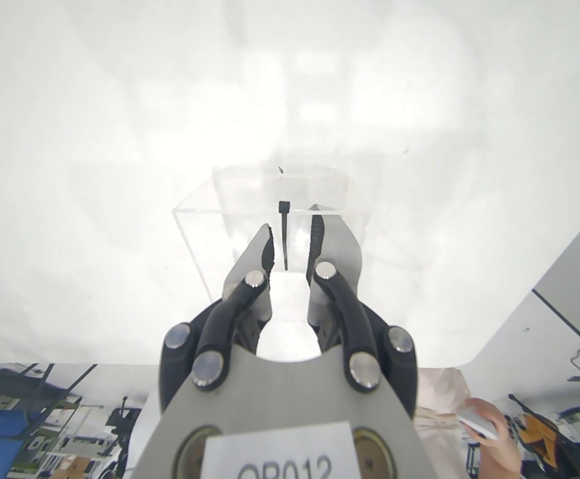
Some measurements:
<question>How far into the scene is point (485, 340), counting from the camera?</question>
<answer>Depth: 22.2 centimeters.</answer>
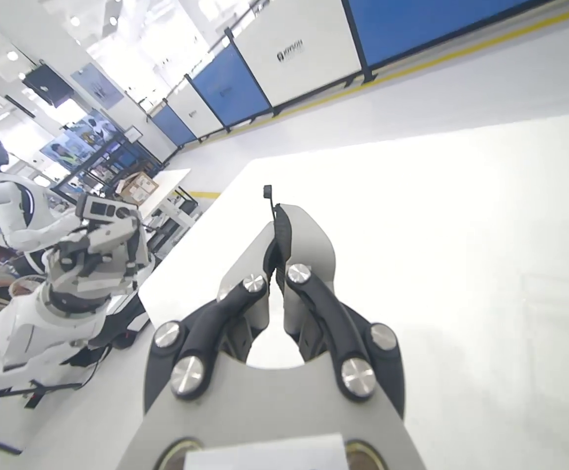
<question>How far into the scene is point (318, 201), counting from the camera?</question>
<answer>Depth: 46.2 centimeters.</answer>
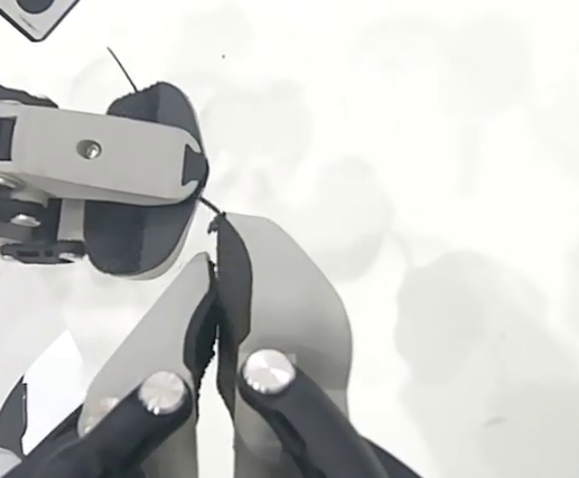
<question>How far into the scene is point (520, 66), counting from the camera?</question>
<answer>Depth: 20.6 centimeters.</answer>
